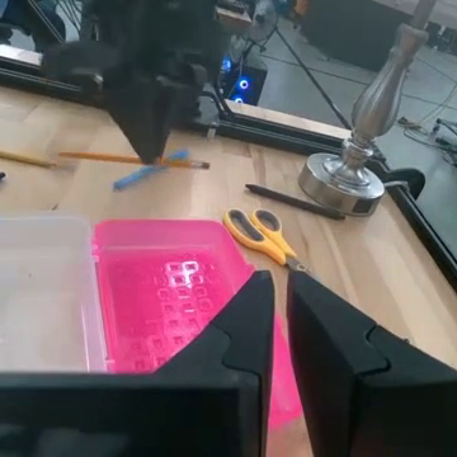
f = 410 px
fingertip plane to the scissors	36 cm
